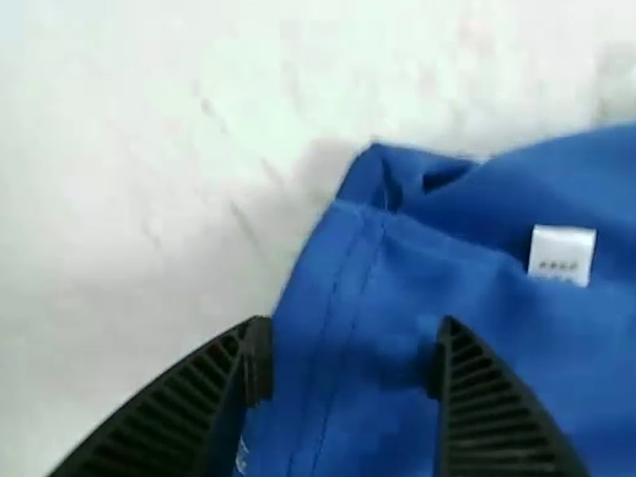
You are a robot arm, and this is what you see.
**Question:** Calculate the distance from the blue shirt at [594, 373] to the spot at [114, 371].
**Answer:** roughly 6.1 in

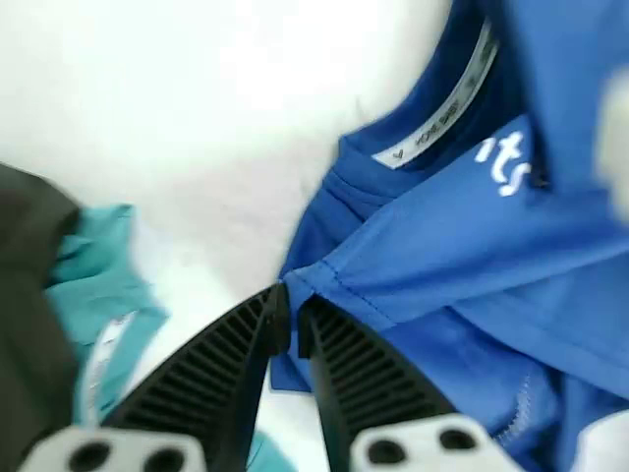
**Question:** Calculate the distance from the spot at [302, 407] to the dark shirt at [25, 296].
**Answer:** roughly 6.0 in

